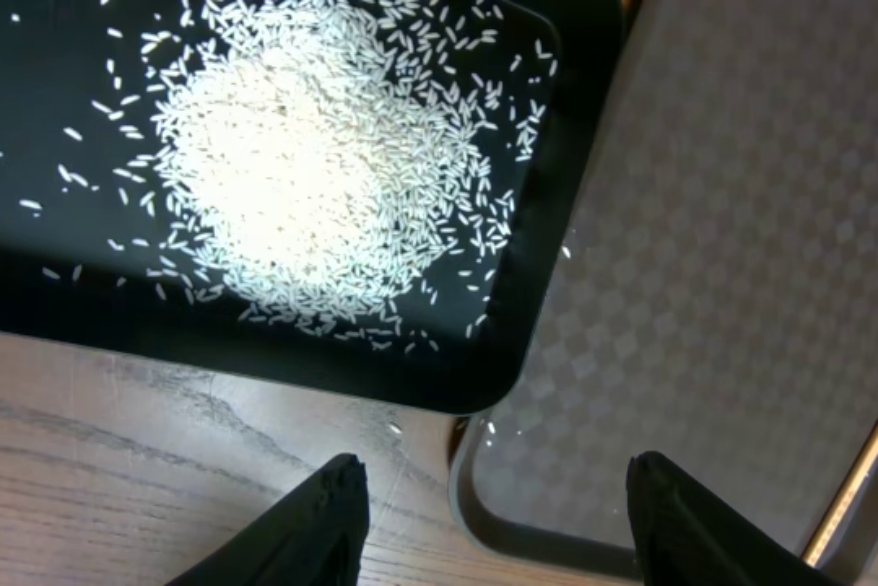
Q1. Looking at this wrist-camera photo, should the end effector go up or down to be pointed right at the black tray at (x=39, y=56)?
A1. up

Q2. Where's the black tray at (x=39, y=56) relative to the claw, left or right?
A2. left

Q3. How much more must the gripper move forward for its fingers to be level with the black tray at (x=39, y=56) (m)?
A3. 0.137 m

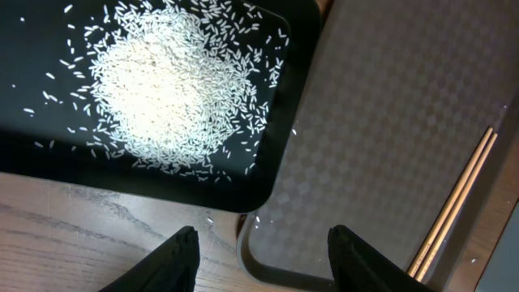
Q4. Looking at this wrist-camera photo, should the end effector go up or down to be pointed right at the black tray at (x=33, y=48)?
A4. up

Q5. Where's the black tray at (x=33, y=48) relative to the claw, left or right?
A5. left

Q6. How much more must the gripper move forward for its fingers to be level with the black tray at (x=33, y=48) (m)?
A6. 0.135 m

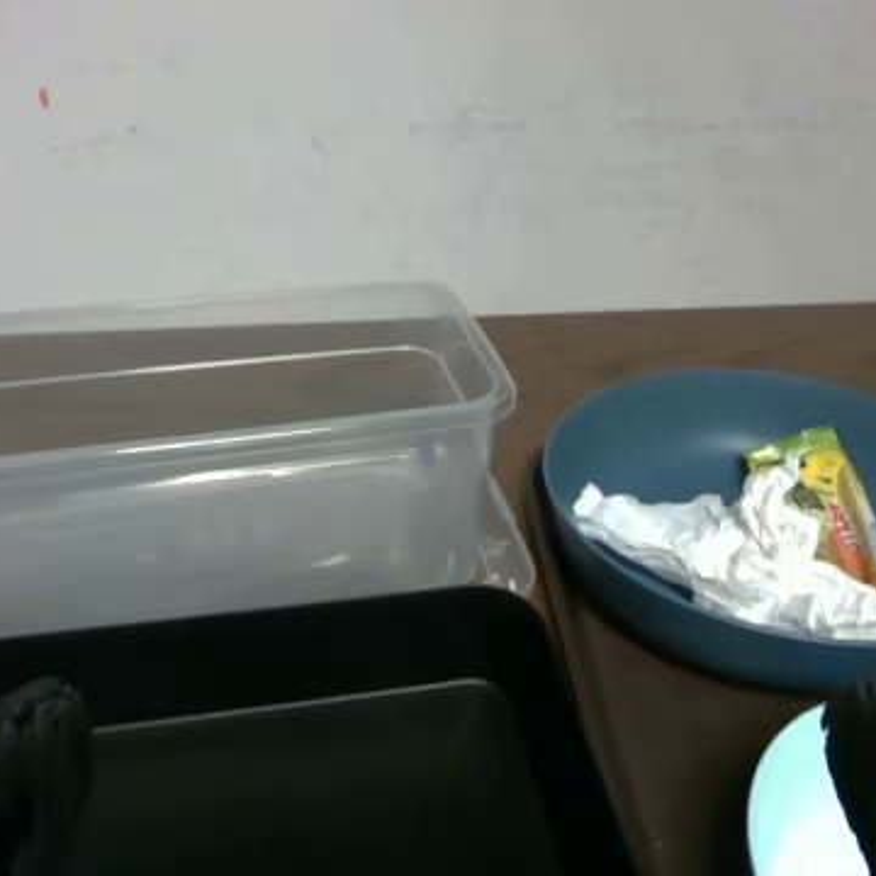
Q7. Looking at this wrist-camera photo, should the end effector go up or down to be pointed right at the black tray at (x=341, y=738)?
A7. down

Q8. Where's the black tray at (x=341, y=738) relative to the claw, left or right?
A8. left

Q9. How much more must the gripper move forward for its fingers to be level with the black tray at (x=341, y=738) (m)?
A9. 0.135 m

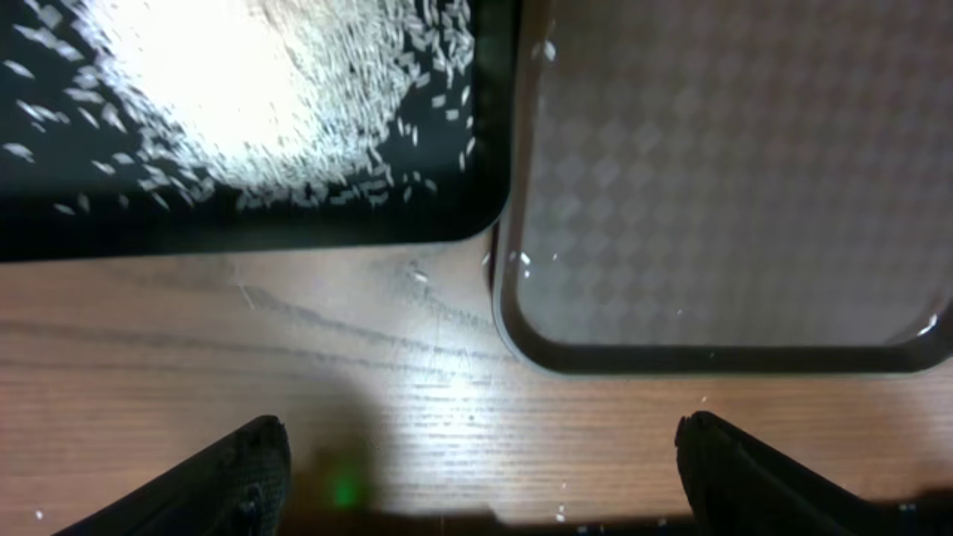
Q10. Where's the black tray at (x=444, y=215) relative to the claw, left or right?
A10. left

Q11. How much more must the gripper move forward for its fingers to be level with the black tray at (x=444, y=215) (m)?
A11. 0.141 m

